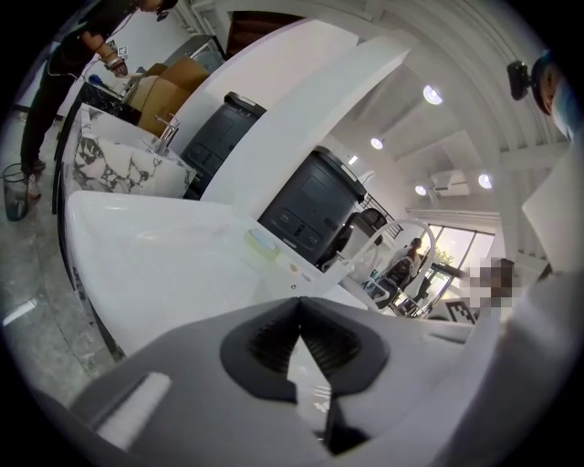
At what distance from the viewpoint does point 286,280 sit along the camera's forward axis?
404mm

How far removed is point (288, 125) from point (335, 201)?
0.52m

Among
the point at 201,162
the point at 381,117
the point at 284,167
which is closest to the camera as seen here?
the point at 284,167

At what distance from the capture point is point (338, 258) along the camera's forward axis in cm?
110.1

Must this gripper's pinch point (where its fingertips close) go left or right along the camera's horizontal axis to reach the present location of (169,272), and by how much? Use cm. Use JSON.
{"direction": "left", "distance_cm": 16.1}

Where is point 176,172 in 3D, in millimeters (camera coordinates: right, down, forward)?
(-434, -217, 388)

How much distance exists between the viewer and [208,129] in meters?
0.71

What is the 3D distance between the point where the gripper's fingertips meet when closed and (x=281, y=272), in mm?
305

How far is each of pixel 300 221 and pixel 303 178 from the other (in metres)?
0.26

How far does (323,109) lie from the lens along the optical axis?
436 mm

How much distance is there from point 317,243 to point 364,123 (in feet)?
20.02

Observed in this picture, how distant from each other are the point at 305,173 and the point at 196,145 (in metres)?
0.77

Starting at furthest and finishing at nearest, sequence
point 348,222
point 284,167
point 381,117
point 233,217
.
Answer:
point 381,117
point 348,222
point 284,167
point 233,217

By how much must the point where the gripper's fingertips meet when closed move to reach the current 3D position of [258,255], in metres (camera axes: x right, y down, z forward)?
(-0.115, 0.018, 0.287)

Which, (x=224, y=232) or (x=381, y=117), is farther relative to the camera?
(x=381, y=117)

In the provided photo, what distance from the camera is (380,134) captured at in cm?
424.8

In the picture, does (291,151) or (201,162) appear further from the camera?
(201,162)

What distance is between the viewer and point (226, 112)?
697mm

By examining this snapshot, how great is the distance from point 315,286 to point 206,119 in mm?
1268

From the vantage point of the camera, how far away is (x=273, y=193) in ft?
2.12

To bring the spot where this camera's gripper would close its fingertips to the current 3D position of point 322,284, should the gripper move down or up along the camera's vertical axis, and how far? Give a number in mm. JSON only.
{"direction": "down", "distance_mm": 118}

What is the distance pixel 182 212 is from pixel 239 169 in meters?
0.32

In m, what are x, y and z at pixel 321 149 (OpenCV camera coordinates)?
(0.150, -0.465, 0.694)

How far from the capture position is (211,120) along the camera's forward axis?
702 millimetres

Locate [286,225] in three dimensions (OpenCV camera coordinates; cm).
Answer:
(-4.7, -3.7, 82.0)

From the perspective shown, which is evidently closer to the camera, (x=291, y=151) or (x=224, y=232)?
(x=224, y=232)

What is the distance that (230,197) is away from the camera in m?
0.49
